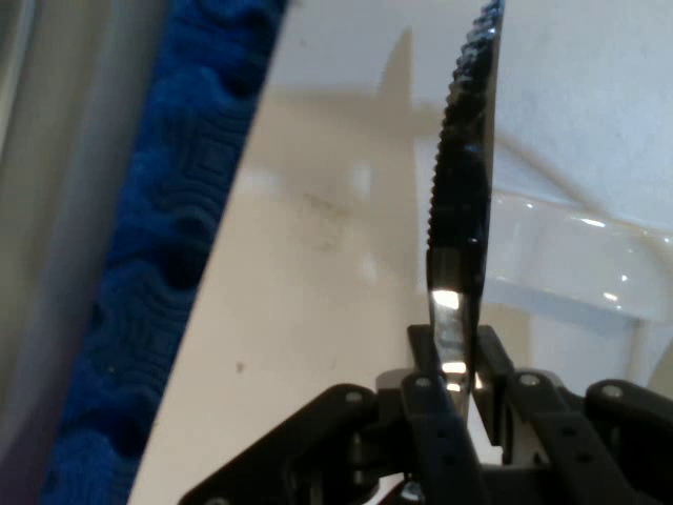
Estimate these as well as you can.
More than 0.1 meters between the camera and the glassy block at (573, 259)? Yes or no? yes
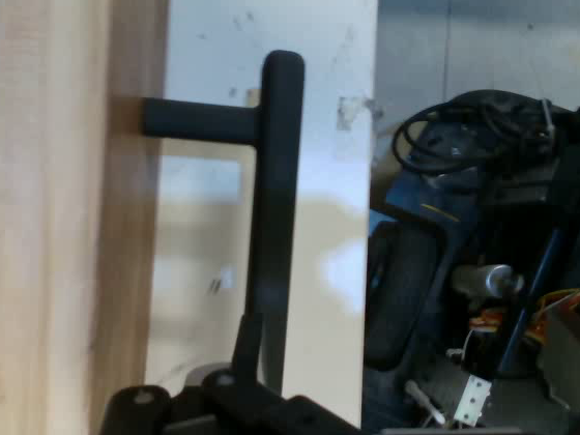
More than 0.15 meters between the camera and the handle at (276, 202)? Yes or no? yes
